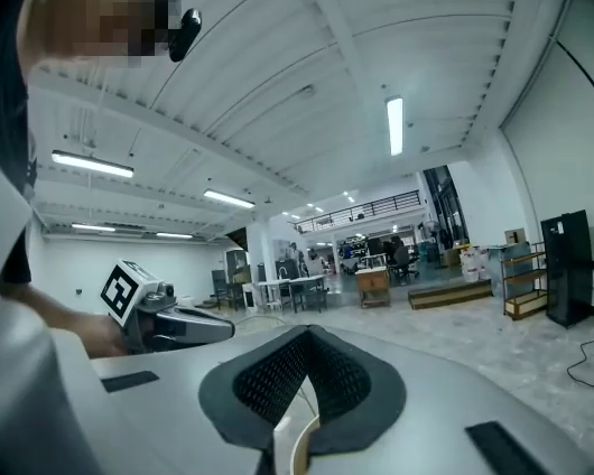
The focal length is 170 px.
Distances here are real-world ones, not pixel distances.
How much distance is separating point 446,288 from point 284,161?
387.8cm

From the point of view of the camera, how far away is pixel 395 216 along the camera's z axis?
4807 mm

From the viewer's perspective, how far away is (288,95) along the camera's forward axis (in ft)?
5.237

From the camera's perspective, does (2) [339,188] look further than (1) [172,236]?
No

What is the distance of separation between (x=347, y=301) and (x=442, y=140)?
4.026 metres

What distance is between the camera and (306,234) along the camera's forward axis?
527.4 centimetres

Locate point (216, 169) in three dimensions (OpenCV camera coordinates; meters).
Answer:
(-1.433, -1.208, 2.782)

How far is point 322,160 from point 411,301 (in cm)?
311.7

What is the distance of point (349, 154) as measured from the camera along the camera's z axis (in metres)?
2.876

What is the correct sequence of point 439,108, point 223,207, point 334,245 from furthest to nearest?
point 334,245 → point 223,207 → point 439,108

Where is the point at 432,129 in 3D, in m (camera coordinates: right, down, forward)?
(2.271, -1.886, 2.113)

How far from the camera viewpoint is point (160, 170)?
2386mm

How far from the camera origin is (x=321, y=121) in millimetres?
2050

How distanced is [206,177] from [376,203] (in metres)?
4.735

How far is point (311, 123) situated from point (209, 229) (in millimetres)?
4918

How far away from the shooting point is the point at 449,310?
1.898m

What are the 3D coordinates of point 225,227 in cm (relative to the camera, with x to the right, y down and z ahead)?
(-247.2, -33.8, 567.3)

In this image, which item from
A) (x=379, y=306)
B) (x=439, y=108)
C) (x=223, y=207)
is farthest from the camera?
(x=223, y=207)

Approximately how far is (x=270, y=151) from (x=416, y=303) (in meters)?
3.606

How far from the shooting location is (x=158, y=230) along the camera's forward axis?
15.603 feet

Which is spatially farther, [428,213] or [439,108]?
[428,213]

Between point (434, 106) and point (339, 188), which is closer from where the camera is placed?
point (434, 106)

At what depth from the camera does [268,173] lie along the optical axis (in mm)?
3076
